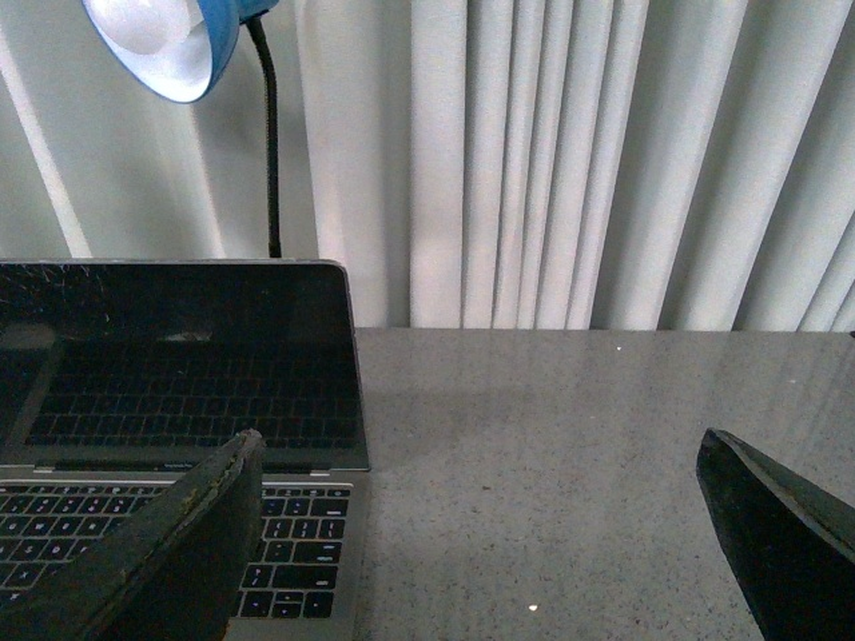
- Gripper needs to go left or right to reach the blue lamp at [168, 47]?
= left
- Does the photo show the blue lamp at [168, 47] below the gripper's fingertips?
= no
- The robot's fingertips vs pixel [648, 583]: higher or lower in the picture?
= higher
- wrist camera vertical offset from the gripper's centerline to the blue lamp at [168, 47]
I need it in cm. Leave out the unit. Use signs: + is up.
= 5.5
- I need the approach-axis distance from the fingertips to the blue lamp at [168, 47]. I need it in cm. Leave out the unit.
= 31.4
